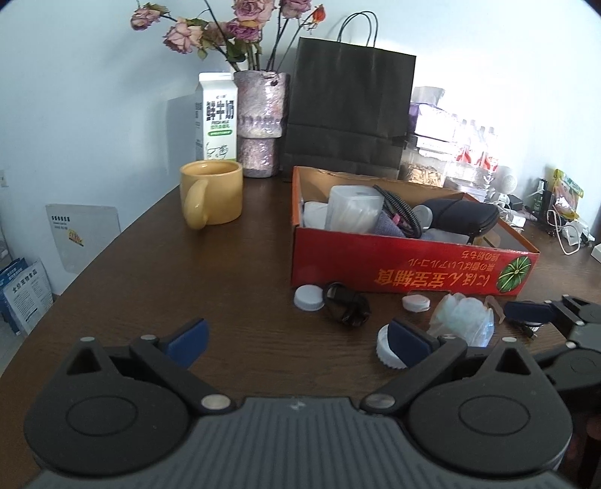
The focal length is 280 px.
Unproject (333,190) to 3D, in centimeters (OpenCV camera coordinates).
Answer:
(4.0, -7.0, 31.9)

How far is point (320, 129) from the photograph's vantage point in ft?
1.820

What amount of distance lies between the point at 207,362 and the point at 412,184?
0.429 m

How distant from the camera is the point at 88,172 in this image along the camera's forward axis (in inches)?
28.42

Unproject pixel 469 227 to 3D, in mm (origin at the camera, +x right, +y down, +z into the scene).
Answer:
(211, -29, 301)

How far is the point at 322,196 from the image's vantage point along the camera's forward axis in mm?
471

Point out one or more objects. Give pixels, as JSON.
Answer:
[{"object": "white cap", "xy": [386, 348]}]

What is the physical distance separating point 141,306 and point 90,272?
0.106m

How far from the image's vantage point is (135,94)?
1.984 ft

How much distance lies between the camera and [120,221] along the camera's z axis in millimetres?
812

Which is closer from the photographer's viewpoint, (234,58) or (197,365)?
(197,365)

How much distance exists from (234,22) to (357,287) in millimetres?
479

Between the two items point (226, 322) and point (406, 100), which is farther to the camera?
point (406, 100)

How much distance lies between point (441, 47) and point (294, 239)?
0.674 meters

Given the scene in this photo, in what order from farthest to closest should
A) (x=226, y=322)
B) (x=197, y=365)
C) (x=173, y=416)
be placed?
(x=226, y=322), (x=197, y=365), (x=173, y=416)

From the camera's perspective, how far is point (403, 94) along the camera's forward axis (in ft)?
1.612

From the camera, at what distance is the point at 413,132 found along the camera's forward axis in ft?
1.697

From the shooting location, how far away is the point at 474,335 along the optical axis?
0.186 metres
